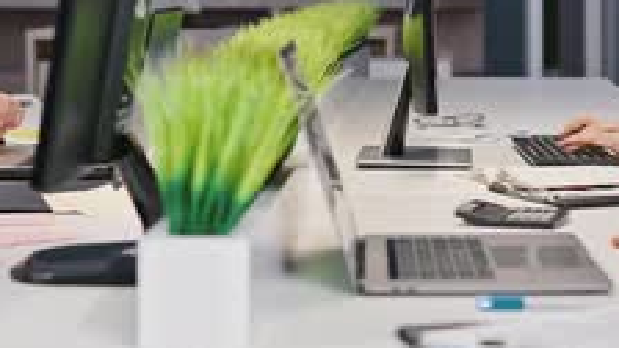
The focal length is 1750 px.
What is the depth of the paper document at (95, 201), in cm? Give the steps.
Edges: (45, 199), (131, 201)
Actual span ≈ 11.9 cm
Span in the image = √((131 − 45)² + (201 − 199)²) = 86 px
Distance = focal length × actual span ÷ span in the image = 1750 × 11.9 ÷ 86 = 242.2 cm
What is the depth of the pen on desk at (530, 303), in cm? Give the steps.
Edges: (475, 304), (584, 304)
Actual span ≈ 10.5 cm
Span in the image = 584 − 475 = 109 px
Distance = focal length × actual span ÷ span in the image = 1750 × 10.5 ÷ 109 = 168.6 cm
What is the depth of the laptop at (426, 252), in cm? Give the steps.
Edges: (279, 62), (612, 287)
Actual span ≈ 41.8 cm
Span in the image = √((612 − 279)² + (287 − 62)²) = 402 px
Distance = focal length × actual span ÷ span in the image = 1750 × 41.8 ÷ 402 = 182.0 cm
